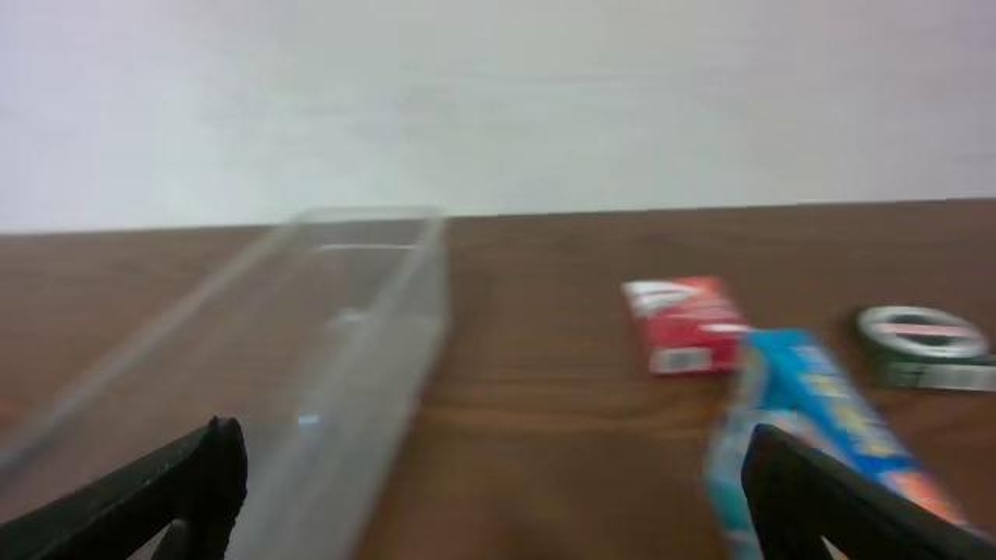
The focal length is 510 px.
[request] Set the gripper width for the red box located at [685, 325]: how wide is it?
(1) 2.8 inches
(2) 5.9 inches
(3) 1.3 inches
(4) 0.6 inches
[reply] 1
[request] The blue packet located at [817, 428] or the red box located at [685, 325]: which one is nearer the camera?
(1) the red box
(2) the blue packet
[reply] 2
